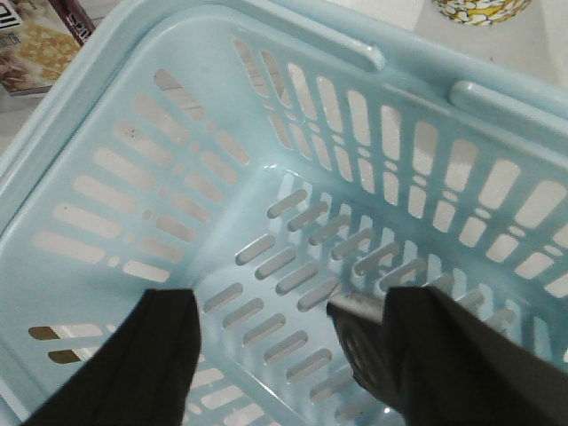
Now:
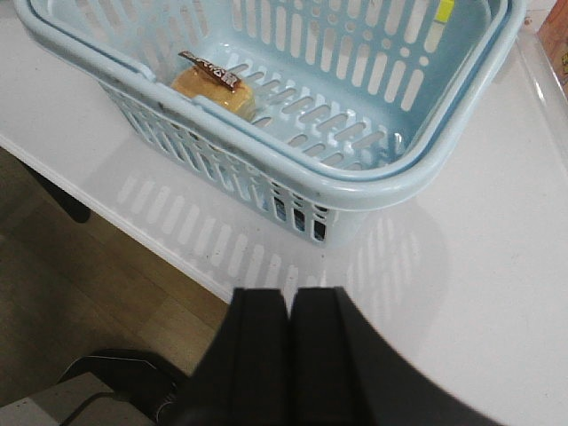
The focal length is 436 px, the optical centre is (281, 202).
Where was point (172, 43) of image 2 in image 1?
[198, 196]
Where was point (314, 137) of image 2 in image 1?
hidden
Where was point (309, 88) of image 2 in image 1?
[393, 229]
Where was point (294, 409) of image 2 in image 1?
on the gripper
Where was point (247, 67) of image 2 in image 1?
[305, 194]
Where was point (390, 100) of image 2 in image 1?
[525, 276]
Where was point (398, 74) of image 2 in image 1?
[540, 262]
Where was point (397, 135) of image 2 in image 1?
[537, 320]
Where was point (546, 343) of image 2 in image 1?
out of view
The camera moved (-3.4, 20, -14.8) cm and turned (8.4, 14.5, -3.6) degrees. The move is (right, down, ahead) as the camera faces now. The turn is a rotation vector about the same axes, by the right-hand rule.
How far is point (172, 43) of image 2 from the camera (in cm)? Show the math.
In image 1: (198, 196)
Lens distortion: small
Corrected for the turn = (198, 196) rotated by (-8.4, -14.5, 3.6) degrees = (72, 253)
Parallax in y = 253 - 43 = 210 px
Pixels from centre = 253 - 202 = 51 px
Depth = (focal length * move down - pixels from centre * move ahead) / parallax = (436 * 20 - 51 * (-14.8)) / 210 = (8720 - (-754.8)) / 210 = 9474.8 / 210 = 45.1 cm
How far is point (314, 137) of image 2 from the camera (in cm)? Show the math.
In image 1: hidden, so can't triangulate
Depth: about 45.7 cm
